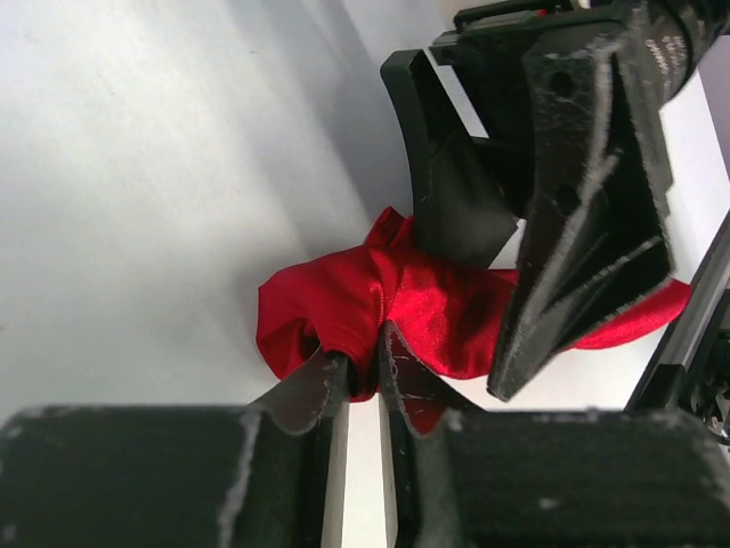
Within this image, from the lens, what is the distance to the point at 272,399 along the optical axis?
0.268 ft

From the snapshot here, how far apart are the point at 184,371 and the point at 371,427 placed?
8.1cm

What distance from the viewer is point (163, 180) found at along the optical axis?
0.15 m

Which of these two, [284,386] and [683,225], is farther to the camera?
[683,225]

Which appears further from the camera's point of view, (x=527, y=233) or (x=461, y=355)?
(x=461, y=355)

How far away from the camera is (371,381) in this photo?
0.407 ft

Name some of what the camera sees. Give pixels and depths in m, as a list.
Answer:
- pale counter (137, 171): 0.145 m
- red napkin (439, 314): 0.169 m

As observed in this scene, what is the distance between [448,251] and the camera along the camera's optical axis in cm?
18.5

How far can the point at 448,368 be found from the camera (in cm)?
17.3

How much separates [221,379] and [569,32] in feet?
0.49

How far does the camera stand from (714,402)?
1.292ft

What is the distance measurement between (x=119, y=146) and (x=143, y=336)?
62 mm

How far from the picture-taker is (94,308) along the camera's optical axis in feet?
0.44

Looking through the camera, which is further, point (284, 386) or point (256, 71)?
point (256, 71)

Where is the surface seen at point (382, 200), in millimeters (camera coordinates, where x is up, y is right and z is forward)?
(34, 9, 206)

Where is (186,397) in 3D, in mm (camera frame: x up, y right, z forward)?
(-42, -59, 146)

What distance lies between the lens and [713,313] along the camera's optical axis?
0.44 metres

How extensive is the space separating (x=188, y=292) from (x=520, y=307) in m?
0.11
